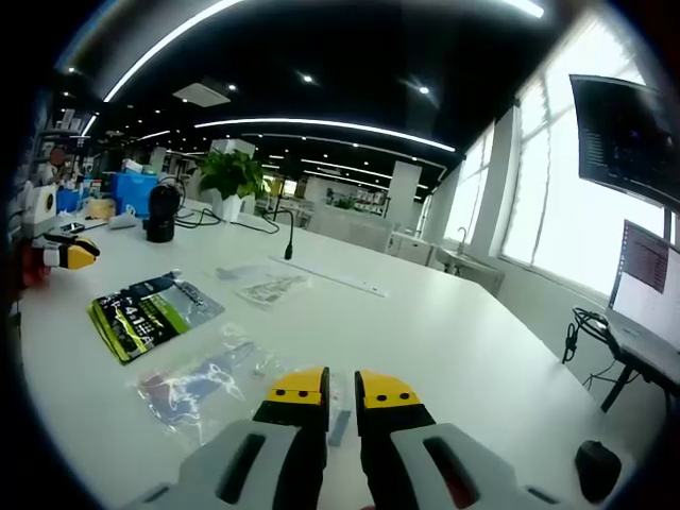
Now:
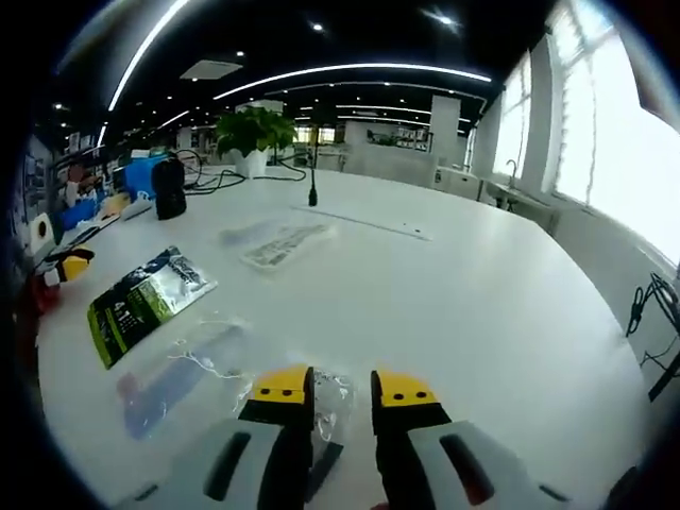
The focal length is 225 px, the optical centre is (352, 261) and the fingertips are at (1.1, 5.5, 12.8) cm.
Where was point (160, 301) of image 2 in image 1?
[175, 315]
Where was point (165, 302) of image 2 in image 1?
[179, 316]
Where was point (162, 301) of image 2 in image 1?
[176, 315]
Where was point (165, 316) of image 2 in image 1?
[181, 328]
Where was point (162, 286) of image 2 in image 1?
[173, 302]
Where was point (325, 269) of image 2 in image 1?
[310, 311]
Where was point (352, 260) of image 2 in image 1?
[329, 306]
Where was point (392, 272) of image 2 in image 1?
[360, 317]
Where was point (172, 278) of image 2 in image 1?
[182, 298]
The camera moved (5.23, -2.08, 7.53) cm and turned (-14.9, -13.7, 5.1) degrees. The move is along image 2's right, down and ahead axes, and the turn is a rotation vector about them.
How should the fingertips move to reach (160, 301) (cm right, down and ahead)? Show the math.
Match in image 1: (175, 315)
Lens distortion: too large to triangulate
Depth ≈ 16.4 cm
Right of the camera ≈ -19.4 cm
Down from the camera ≈ 4.0 cm
Offset = (right, down, depth) - fingertips = (-19.4, 4.0, 16.4) - (1.1, 5.5, 12.8) = (-20.5, -1.5, 3.6) cm
Would closing now pinch that exact spot? no
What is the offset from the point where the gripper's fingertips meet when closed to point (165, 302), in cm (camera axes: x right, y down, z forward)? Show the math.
Match in image 1: (179, 316)
Lens distortion: too large to triangulate
Depth ≈ 16.6 cm
Right of the camera ≈ -18.9 cm
Down from the camera ≈ 4.1 cm
Offset = (right, down, depth) - fingertips = (-18.9, 4.1, 16.6) - (1.1, 5.5, 12.8) = (-20.0, -1.4, 3.8) cm
Would closing now pinch that exact spot? no
